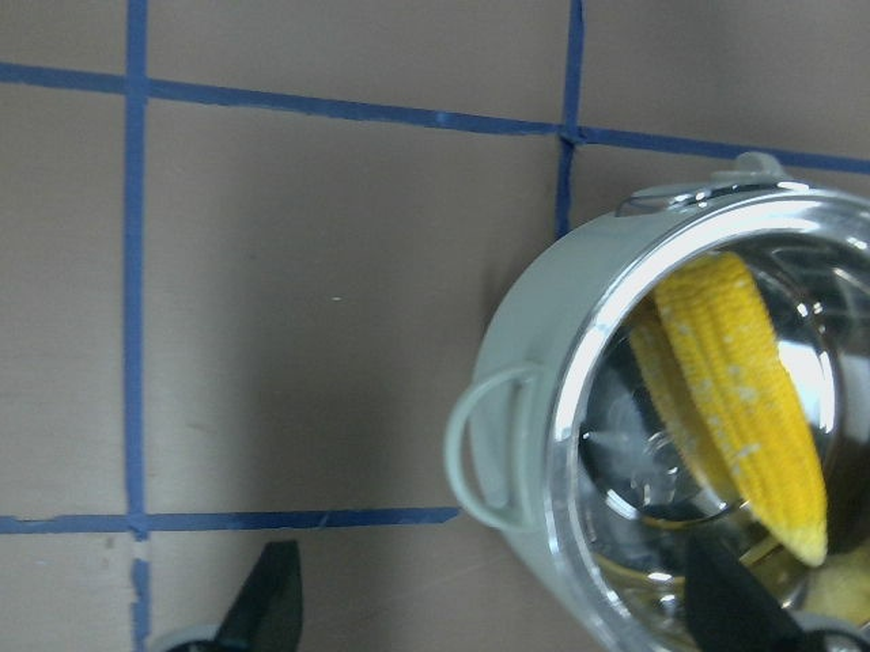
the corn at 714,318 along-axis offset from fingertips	6.6 in.
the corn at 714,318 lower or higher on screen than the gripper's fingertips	Higher.
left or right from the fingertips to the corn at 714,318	Right.
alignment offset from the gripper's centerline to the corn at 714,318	Right 5.1 in, up 1.8 in.
